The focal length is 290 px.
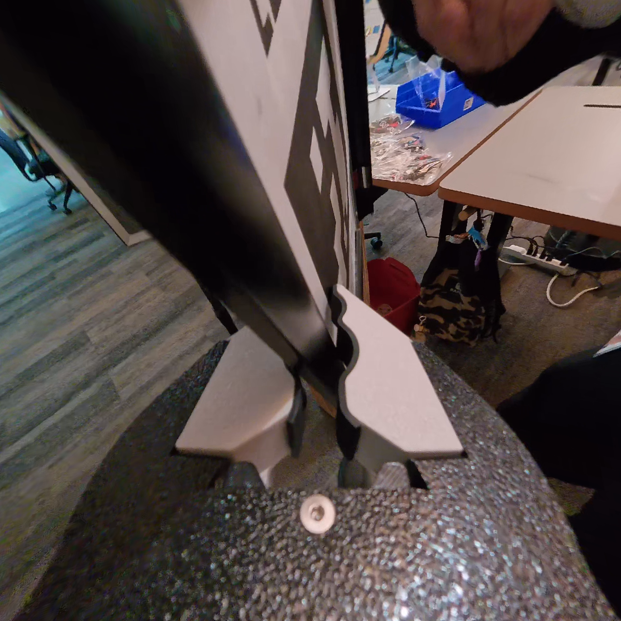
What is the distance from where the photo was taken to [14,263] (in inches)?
108.12

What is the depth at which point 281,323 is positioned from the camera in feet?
0.236

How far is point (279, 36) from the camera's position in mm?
86

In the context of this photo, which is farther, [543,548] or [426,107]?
[426,107]

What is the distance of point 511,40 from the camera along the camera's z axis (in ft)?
0.460

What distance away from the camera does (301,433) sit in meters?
0.076

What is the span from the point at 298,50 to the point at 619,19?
5.32 inches

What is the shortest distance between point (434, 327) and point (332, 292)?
1.143m

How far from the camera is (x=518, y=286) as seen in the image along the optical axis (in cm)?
139.2

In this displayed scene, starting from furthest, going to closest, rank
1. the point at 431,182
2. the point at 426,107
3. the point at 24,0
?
the point at 426,107, the point at 431,182, the point at 24,0

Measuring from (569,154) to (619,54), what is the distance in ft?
2.679

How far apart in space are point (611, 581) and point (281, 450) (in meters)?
0.505

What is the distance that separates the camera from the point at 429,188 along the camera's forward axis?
785mm

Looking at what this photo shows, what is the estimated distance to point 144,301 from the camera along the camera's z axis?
1.958 meters

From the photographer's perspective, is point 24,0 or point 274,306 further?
point 274,306

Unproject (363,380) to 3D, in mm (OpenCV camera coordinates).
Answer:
(16, 20, 81)

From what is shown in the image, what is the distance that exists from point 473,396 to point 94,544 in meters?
0.087

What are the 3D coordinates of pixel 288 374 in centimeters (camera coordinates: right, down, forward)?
(-0.6, 1.9, 8.4)

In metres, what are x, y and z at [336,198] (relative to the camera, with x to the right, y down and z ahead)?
(0.016, -0.067, 0.174)

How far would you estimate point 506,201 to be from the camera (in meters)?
0.662

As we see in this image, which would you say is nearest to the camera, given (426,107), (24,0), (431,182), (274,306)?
(24,0)

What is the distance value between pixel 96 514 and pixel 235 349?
5.0 centimetres

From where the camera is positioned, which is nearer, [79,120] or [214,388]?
[79,120]
